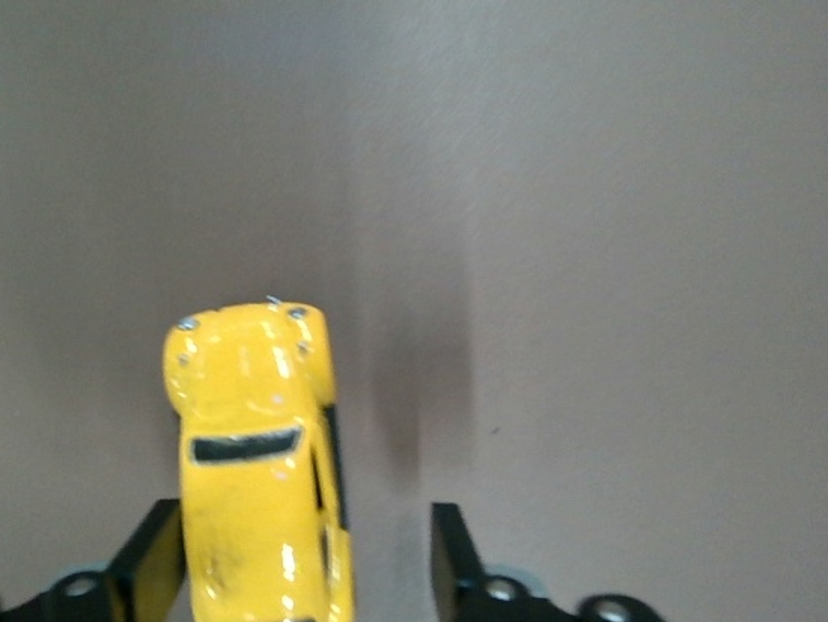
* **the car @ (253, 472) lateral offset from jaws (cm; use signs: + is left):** 1.1
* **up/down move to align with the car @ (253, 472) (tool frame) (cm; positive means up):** 2.9
